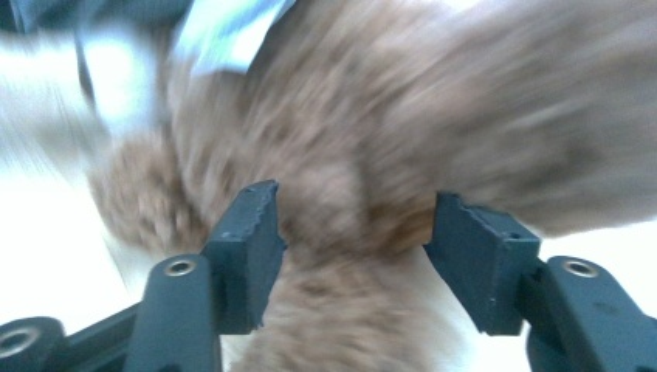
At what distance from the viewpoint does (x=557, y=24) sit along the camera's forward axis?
0.233 feet

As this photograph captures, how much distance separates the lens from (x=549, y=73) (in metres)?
0.073

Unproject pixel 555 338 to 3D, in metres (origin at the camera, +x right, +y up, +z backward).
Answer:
(0.042, -0.029, -0.062)

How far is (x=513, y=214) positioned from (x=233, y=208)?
0.235 feet

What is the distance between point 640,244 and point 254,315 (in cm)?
20.2

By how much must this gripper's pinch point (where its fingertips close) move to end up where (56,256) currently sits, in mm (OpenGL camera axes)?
(-151, -31, -62)

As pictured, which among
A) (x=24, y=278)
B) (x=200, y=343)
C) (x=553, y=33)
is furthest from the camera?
(x=24, y=278)

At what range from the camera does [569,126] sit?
0.242 feet

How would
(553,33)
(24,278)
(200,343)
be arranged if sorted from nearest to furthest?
(200,343) < (553,33) < (24,278)

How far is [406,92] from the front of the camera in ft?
0.287

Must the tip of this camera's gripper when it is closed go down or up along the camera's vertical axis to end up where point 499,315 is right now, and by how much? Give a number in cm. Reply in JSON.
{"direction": "down", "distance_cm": 2.2}

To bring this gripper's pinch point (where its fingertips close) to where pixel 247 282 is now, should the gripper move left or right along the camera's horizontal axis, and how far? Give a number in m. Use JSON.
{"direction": "left", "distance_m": 0.026}

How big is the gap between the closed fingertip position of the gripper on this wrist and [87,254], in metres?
0.151

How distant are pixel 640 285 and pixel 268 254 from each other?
180 mm

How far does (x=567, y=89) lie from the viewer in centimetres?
7.2

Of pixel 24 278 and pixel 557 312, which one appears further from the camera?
pixel 24 278

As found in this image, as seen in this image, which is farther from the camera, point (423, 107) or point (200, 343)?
point (423, 107)

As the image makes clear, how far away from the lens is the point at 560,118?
2.92 inches

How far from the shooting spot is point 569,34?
0.070 metres

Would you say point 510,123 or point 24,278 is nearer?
point 510,123

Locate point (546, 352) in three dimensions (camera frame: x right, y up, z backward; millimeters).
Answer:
(42, -32, -64)

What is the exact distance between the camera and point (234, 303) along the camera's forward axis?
0.243ft

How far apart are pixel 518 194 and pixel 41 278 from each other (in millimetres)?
212

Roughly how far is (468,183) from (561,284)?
3.3 centimetres

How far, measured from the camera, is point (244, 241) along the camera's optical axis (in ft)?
0.233

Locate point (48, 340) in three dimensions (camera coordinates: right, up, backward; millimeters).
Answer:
(-46, -25, -55)

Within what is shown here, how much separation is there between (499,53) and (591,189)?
0.038m
